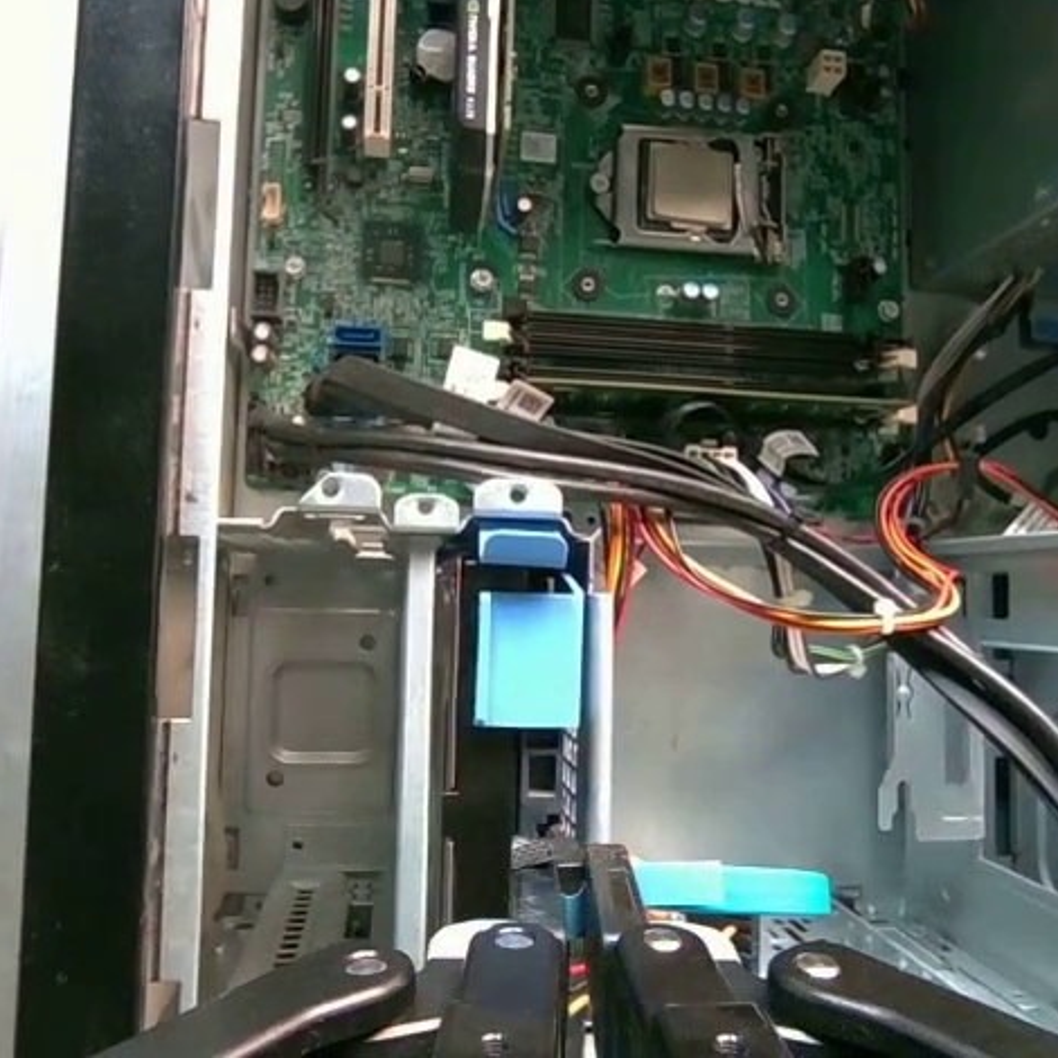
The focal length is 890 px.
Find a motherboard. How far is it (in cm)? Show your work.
Location: (620, 185)
Edge pixels: (253, 226), (901, 230)
Size in pixels = √((901 - 253)² + (230 - 226)²) = 648 px
True size ≈ 24.5 cm
Depth = focal length · true size / size in pixels = 890 · 24.5 / 648 = 33.6 cm
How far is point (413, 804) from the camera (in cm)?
17.2
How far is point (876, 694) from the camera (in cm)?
34.8
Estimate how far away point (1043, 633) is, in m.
0.26
